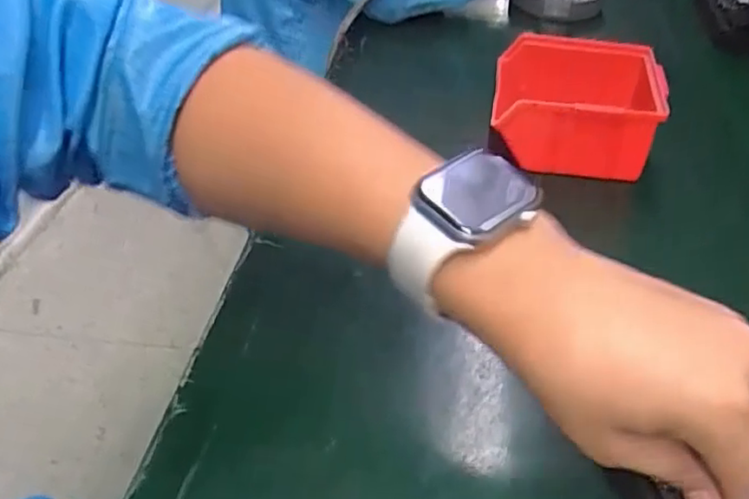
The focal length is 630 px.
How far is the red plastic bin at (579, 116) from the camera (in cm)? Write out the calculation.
Edge pixels: (491, 107), (669, 107)
True size ≈ 15.2 cm
Size in the image = 669 - 491 = 178 px
Depth = focal length * true size / size in the image = 630 * 15.2 / 178 = 53.8 cm
